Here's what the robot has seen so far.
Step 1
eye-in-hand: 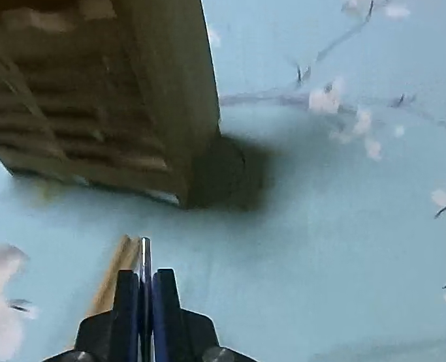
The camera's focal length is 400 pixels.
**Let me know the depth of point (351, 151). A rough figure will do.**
226 mm.

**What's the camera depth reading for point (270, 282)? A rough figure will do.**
181 mm.

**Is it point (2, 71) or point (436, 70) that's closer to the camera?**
Point (2, 71).

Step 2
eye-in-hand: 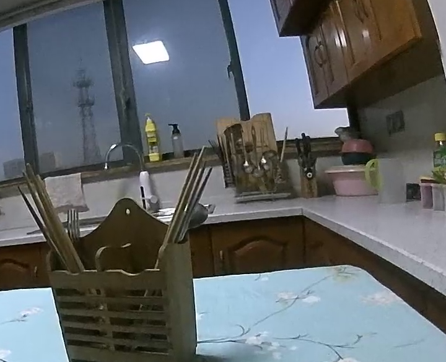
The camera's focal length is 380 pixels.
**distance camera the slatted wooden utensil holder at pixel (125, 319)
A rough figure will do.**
358 mm.

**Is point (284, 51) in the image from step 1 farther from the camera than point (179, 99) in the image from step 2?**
No.

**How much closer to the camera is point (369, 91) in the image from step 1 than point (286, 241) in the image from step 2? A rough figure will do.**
1168 mm.

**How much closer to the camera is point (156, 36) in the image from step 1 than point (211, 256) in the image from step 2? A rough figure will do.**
1270 mm.

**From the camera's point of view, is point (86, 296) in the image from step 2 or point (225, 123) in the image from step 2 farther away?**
Point (225, 123) in the image from step 2.

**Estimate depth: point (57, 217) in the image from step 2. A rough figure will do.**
386 mm.

